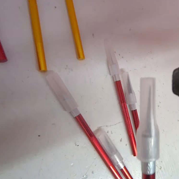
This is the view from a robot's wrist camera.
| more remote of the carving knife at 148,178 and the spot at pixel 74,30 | the spot at pixel 74,30 |
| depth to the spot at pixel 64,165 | 18.2 centimeters |
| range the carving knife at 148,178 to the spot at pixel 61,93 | 12.8 centimeters |
